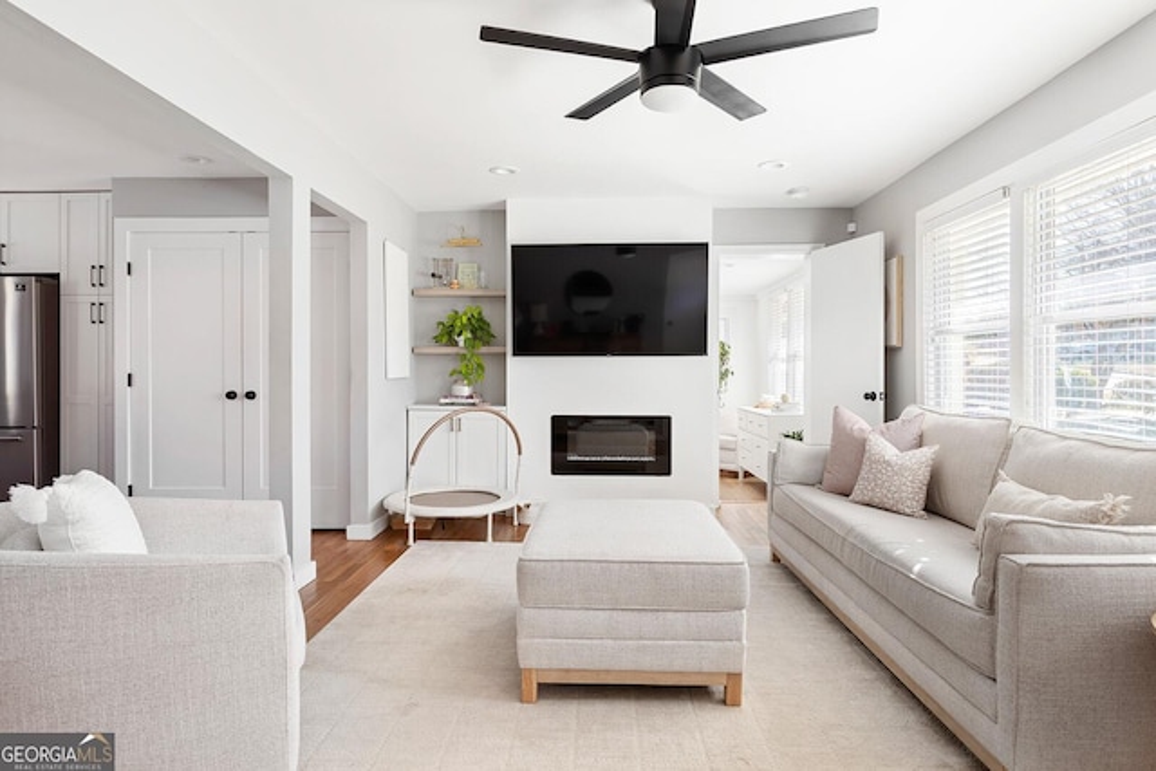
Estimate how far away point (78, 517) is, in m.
1.605
